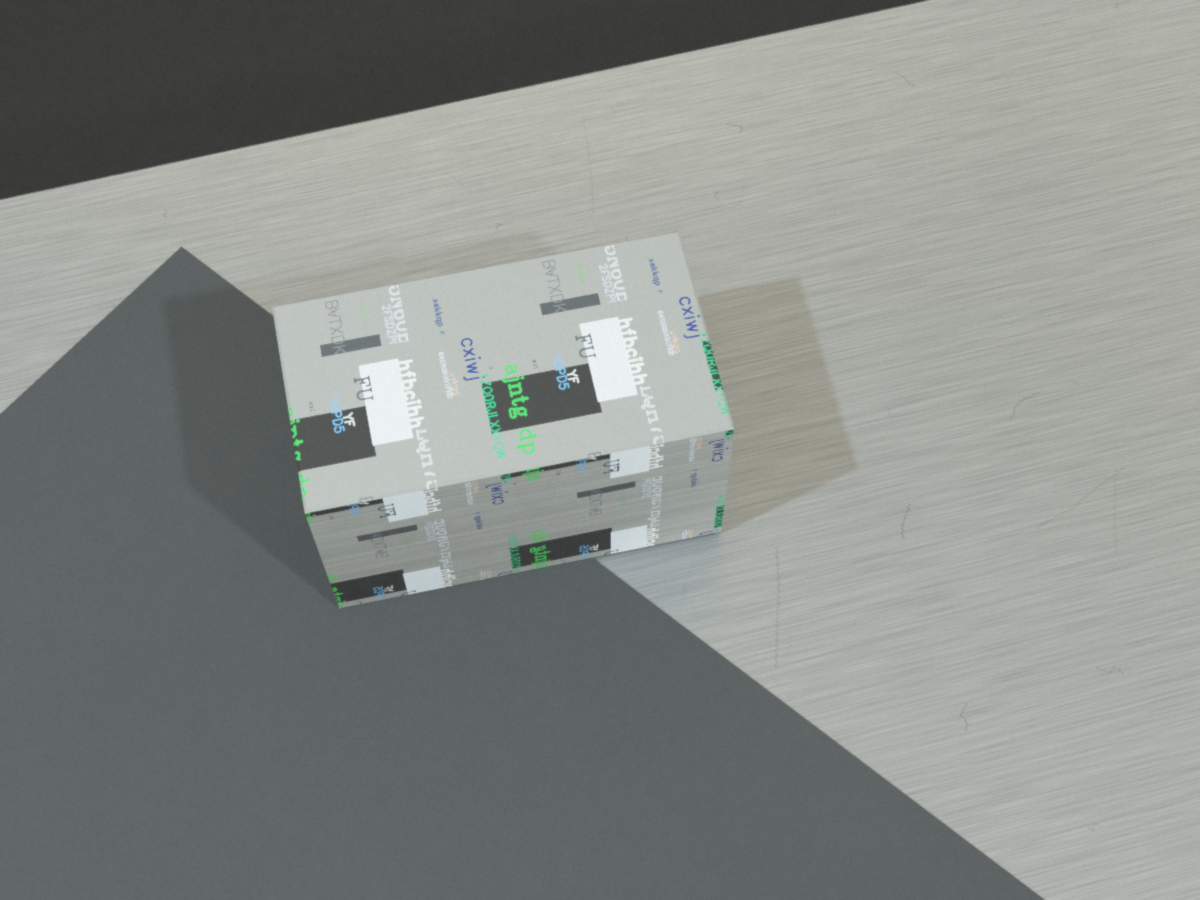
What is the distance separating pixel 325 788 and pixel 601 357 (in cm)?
15.4

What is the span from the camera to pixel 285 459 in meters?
0.60

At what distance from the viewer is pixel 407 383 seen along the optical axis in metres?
0.53

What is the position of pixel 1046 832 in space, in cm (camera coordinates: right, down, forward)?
(13.3, 11.4, 54.8)

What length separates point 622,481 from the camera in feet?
1.77

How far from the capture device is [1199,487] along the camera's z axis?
597 millimetres

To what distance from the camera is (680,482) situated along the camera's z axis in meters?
0.55

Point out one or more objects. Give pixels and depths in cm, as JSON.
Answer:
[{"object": "box", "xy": [505, 418], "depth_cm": 52.5}]

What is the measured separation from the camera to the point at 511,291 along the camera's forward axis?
1.785 feet

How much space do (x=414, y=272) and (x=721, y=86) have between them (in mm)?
134

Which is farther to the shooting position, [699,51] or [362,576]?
[699,51]

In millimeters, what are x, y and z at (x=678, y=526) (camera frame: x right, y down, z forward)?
(25, 24, 578)

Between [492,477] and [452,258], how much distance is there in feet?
0.47

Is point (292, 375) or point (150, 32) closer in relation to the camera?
point (292, 375)

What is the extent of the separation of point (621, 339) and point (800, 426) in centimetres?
9.6

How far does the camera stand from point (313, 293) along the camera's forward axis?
63.2 centimetres

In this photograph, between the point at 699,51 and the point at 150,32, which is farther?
the point at 150,32

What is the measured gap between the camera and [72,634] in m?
0.58
